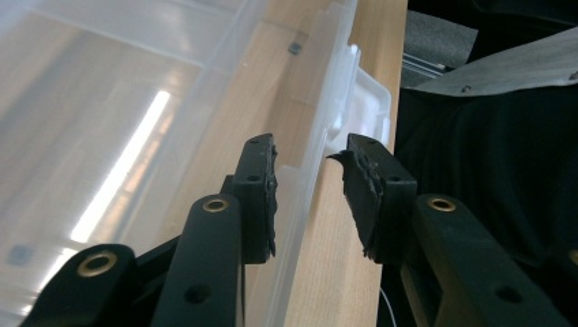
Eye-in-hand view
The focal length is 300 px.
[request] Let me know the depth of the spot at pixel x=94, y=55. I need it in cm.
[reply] approx. 25.9 cm
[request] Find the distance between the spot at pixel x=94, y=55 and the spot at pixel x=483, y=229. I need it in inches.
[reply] approx. 12.2 in
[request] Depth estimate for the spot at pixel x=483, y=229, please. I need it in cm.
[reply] approx. 6.5 cm
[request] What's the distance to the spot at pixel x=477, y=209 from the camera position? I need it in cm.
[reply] approx. 23.7 cm
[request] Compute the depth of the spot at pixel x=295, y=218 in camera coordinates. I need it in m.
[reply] approx. 0.128 m
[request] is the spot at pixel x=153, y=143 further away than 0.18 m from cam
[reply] yes
